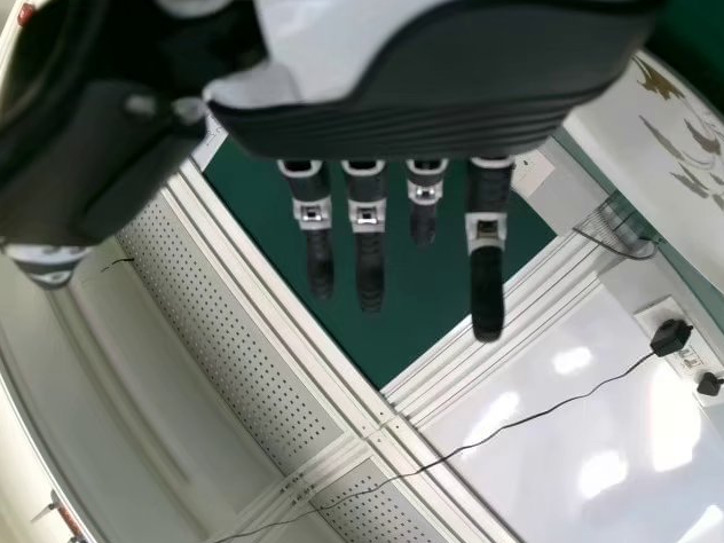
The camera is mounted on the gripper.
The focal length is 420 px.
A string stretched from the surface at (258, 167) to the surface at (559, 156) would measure five hundred sixty-one millimetres.
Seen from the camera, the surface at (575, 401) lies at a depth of six hundred fifty-one millimetres.
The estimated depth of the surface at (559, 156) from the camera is five hundred forty-one millimetres.
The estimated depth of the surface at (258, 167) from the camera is eight hundred eleven millimetres.
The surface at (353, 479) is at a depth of seven hundred ninety-five millimetres.
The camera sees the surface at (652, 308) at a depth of five hundred forty-three millimetres.
